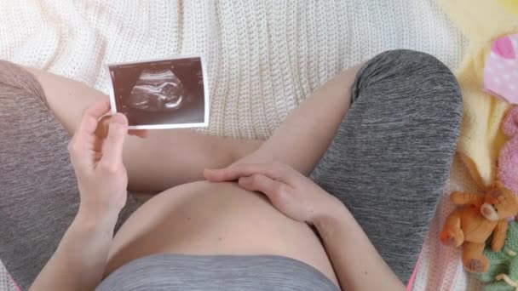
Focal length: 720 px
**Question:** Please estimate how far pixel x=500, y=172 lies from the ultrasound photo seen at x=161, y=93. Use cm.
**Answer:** 45.1 cm.

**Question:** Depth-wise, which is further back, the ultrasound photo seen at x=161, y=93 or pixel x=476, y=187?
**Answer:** Pixel x=476, y=187.

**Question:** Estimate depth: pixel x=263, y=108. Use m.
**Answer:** 1.069 m.

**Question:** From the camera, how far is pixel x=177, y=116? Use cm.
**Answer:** 77.8 cm.

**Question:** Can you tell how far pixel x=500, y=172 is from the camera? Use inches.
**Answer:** 36.4 in.

